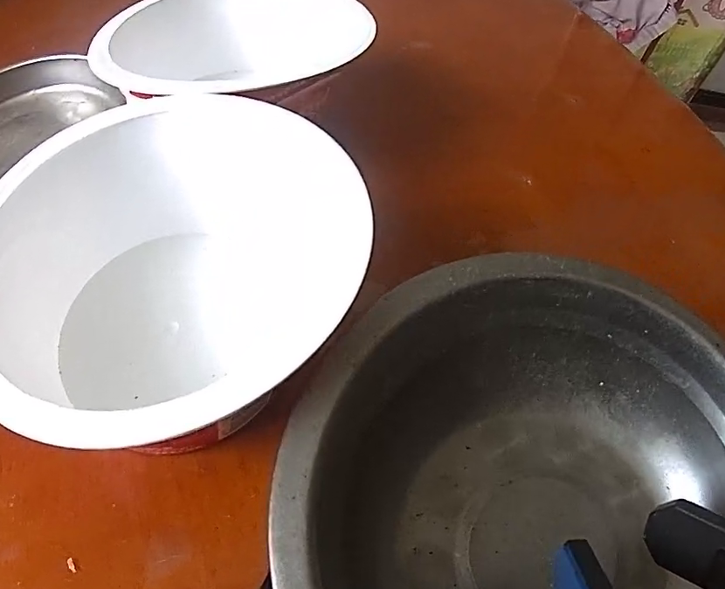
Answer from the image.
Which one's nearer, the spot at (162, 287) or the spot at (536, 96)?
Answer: The spot at (162, 287) sits closer.
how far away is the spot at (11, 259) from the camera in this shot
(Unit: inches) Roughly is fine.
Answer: Somewhere near 5 in.
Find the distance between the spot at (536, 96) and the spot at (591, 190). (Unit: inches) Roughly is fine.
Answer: They're about 3 in apart.
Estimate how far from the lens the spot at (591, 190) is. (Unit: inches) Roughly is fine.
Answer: Maybe 9 in.
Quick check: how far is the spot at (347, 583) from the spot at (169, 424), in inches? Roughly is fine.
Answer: 2 in or so.
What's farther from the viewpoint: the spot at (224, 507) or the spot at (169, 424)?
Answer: It's the spot at (224, 507).
